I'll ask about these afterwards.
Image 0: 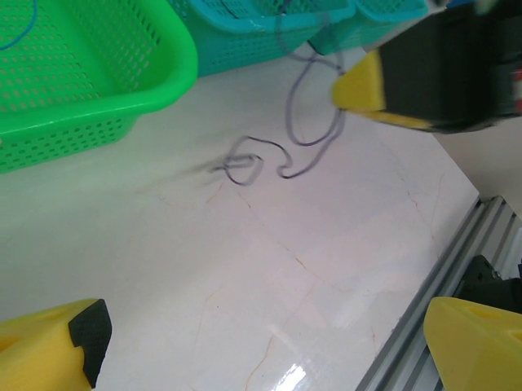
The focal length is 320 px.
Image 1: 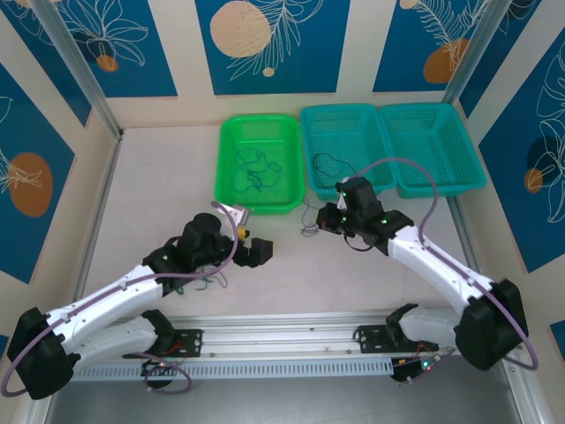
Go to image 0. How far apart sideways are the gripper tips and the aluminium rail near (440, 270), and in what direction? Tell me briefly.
Around 0.235 m to the right.
